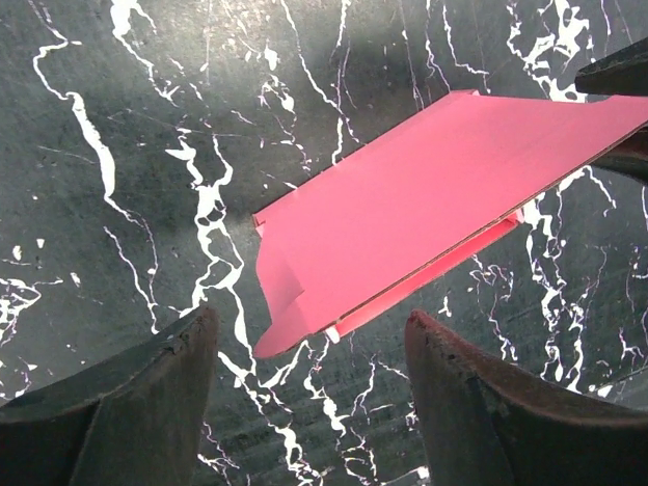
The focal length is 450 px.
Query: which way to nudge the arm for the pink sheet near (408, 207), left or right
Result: Right.
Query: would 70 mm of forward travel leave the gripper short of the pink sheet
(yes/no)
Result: No.
